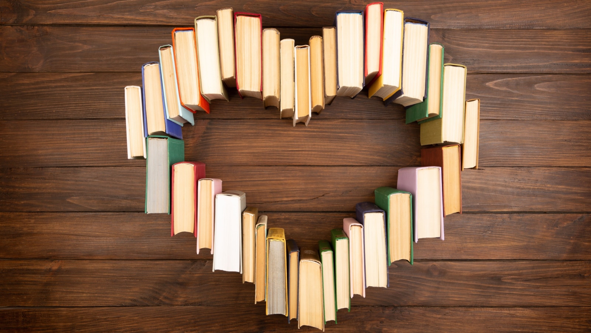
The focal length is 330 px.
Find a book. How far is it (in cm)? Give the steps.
Location: (390, 57)
Opposite edges: (384, 99), (397, 9)
Apparent size = sqrt((397 - 384)**2 + (99 - 9)**2) = 91 px
Physical size ~ 20.6 cm
Depth = focal length * physical size / apparent size = 330 * 20.6 / 91 = 74.7 cm
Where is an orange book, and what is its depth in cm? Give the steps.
Location: (188, 70)
Opposite edges: (181, 28), (195, 112)
Apparent size = sqrt((195 - 181)**2 + (112 - 28)**2) = 85 px
Physical size ~ 19.7 cm
Depth = focal length * physical size / apparent size = 330 * 19.7 / 85 = 76.5 cm
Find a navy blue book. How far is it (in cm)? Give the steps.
Location: (374, 243)
Opposite edges: (369, 202), (379, 286)
Apparent size = sqrt((379 - 369)**2 + (286 - 202)**2) = 85 px
Physical size ~ 20.4 cm
Depth = focal length * physical size / apparent size = 330 * 20.4 / 85 = 79.2 cm
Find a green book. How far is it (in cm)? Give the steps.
Location: (328, 280)
Opposite edges: (325, 240), (331, 320)
Apparent size = sqrt((331 - 325)**2 + (320 - 240)**2) = 80 px
Physical size ~ 19.4 cm
Depth = focal length * physical size / apparent size = 330 * 19.4 / 80 = 80.0 cm
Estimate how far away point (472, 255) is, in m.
0.938
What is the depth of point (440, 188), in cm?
76.5
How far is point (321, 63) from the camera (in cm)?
77.7
